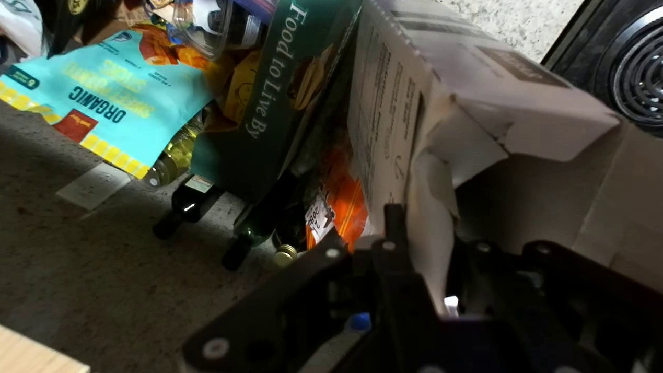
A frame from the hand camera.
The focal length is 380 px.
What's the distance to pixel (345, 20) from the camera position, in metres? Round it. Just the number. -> 0.39
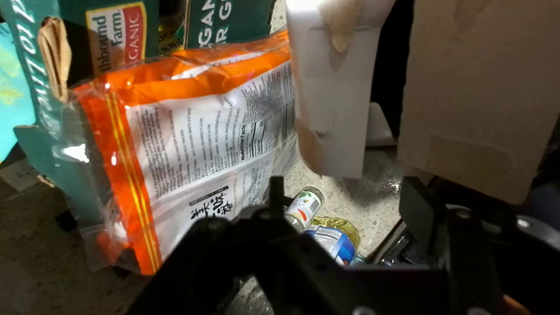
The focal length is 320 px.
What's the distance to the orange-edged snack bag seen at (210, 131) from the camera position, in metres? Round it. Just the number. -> 0.31
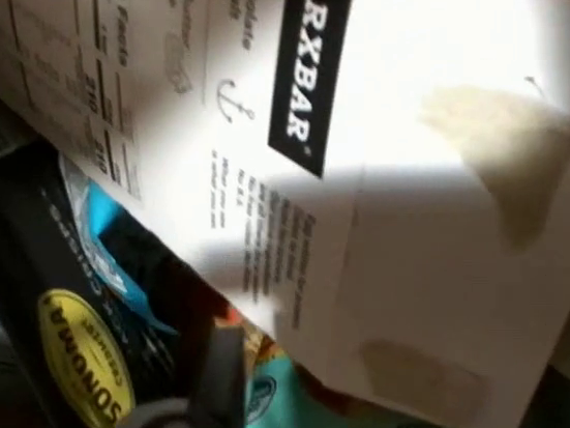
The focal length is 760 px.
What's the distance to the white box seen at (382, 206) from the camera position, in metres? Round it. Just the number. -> 0.17
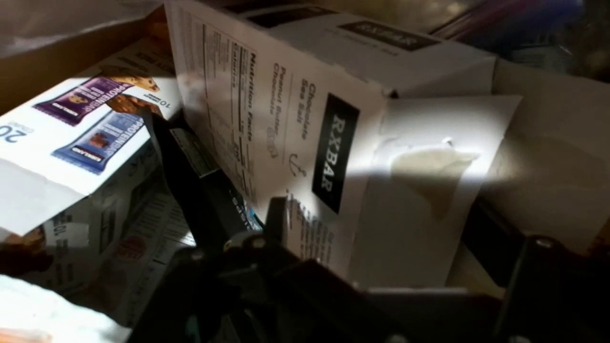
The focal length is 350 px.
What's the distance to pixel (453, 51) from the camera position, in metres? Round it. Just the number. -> 0.13
